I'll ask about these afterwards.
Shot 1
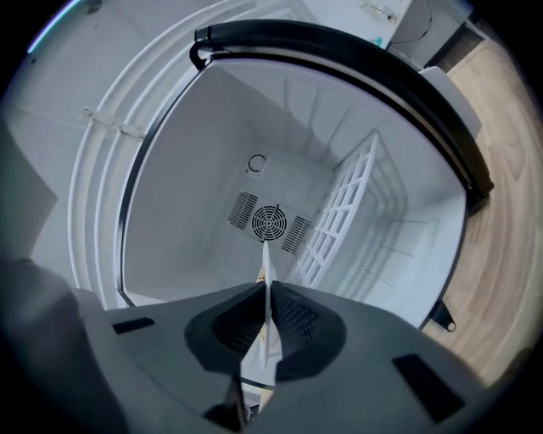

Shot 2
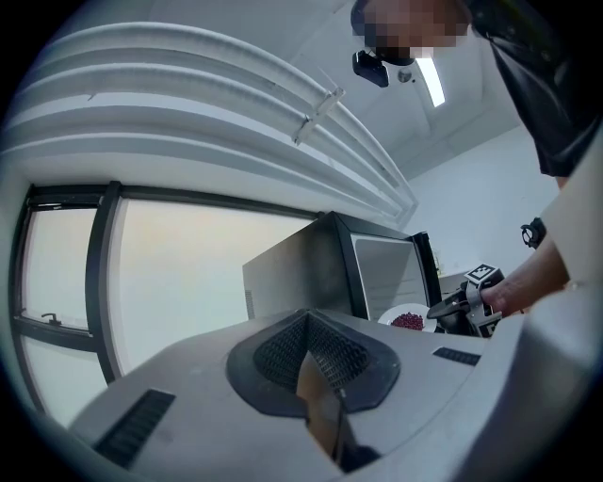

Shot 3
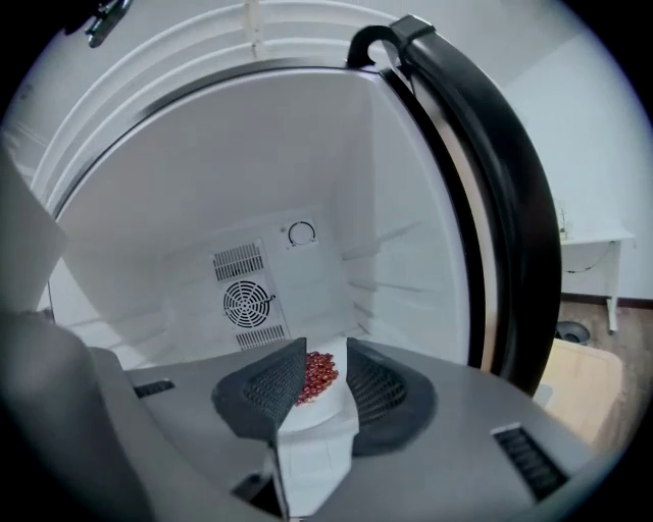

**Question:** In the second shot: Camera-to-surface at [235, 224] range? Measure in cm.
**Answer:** ~93.9 centimetres

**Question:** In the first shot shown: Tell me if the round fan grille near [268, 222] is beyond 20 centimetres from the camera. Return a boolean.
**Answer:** true

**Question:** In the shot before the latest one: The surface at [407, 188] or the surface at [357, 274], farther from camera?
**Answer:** the surface at [407, 188]

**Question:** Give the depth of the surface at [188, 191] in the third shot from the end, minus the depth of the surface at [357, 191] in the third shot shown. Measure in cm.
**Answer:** 5.8 centimetres

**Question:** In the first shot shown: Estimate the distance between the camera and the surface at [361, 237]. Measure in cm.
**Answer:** ~29.0 centimetres

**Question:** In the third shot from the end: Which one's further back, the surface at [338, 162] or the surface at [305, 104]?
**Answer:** the surface at [338, 162]

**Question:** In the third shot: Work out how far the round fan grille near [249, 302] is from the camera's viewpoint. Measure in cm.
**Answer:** ~23.9 centimetres

